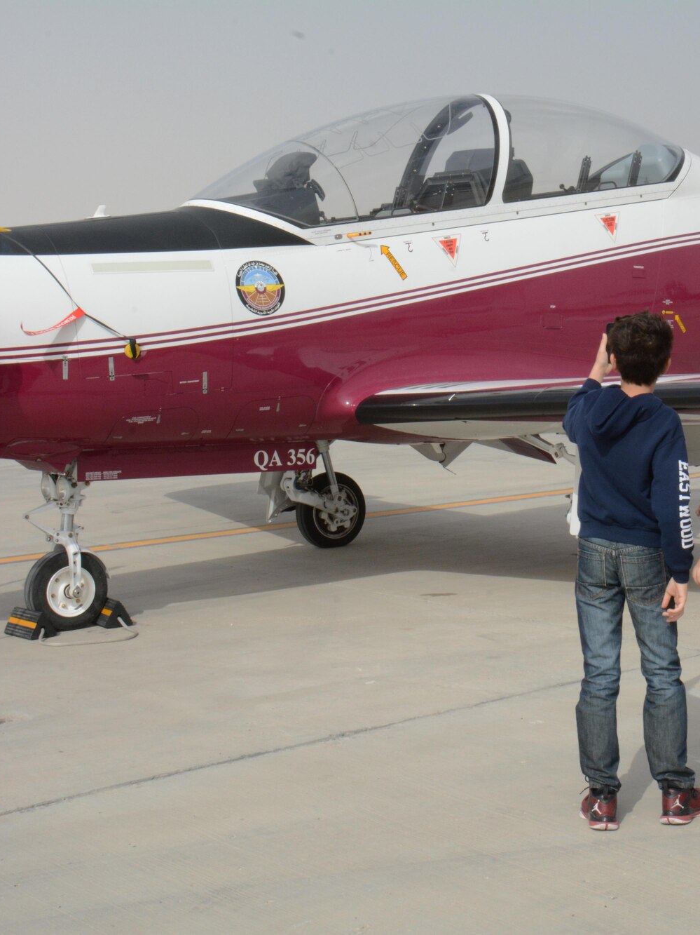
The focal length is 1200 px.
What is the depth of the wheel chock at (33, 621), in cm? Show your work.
Edge pixels: (6, 622), (57, 633)
Real span ~ 27.5 cm
Span in pixels = sqrt((57 - 6)**2 + (633 - 622)**2) = 52 px
Depth = focal length * real span / span in pixels = 1200 * 27.5 / 52 = 634.6 cm
